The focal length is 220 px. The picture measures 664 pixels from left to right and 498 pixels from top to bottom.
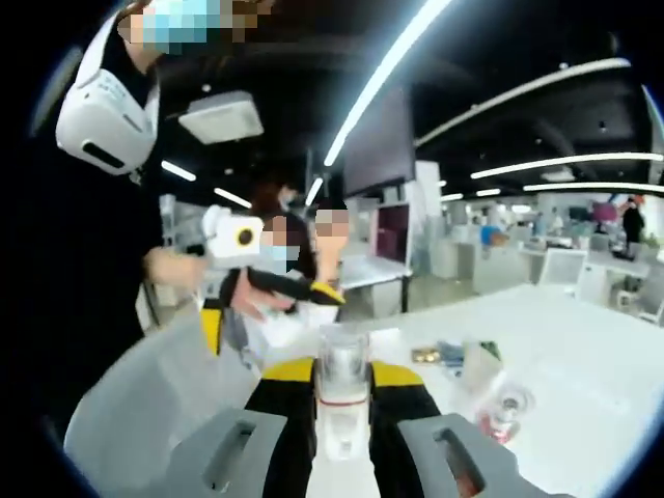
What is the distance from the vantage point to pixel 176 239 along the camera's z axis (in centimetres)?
406.7

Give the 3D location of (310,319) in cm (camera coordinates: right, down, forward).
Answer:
(-10.5, 17.9, 64.3)

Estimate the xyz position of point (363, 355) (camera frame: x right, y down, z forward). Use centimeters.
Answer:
(0.9, 4.9, 10.6)

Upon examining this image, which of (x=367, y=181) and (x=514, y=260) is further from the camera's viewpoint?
(x=514, y=260)

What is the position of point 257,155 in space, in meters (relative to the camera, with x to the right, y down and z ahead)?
(-1.759, -2.100, 3.809)

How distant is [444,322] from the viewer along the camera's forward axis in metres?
0.618

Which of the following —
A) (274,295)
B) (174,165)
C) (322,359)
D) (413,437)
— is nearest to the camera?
(413,437)

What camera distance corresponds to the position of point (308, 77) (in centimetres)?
187.0

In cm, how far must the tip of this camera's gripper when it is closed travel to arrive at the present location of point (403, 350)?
42.0

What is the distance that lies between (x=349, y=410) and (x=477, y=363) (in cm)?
14.0

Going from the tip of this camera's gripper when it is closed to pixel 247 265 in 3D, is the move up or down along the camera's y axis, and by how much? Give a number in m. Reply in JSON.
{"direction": "up", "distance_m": 0.048}

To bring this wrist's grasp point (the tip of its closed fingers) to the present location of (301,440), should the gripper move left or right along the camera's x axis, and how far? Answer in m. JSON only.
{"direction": "left", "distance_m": 0.024}

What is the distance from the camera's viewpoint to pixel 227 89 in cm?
175.7

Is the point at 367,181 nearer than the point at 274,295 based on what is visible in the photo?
No

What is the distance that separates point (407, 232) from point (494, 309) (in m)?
0.426

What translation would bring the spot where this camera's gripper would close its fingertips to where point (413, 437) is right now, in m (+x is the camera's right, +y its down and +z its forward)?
(0.008, -0.005, -0.083)

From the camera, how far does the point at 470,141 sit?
3261mm

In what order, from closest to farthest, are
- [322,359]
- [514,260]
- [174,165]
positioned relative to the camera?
[322,359] → [514,260] → [174,165]

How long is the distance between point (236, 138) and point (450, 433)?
3450 millimetres

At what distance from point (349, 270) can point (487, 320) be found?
533 millimetres

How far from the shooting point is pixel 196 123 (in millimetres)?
1834

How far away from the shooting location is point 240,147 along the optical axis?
3.388 meters

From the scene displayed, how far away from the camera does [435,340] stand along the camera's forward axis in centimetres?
51.6

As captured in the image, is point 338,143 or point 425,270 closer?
point 338,143

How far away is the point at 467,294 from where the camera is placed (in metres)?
2.798

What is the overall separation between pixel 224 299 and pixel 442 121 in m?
3.904

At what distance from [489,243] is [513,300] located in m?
2.322
